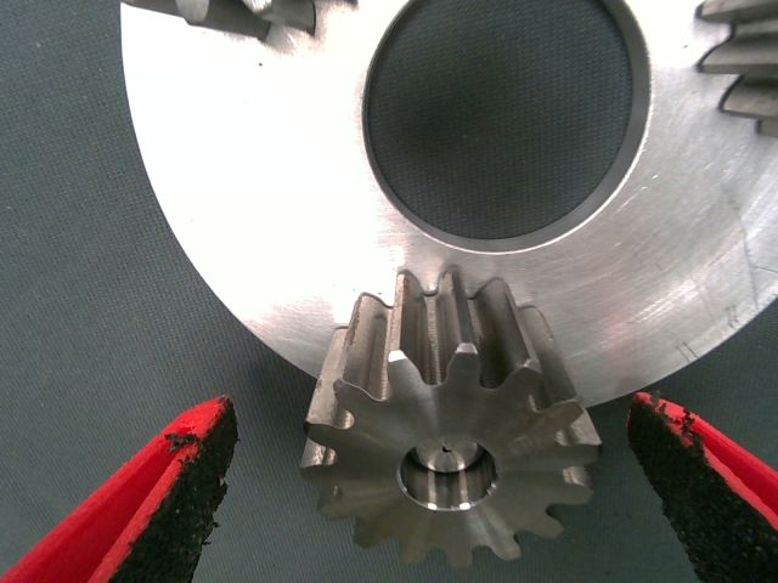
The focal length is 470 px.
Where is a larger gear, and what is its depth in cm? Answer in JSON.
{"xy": [451, 425], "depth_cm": 7.8}
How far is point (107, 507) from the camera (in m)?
0.066
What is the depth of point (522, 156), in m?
0.095
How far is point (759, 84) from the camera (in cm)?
7.6
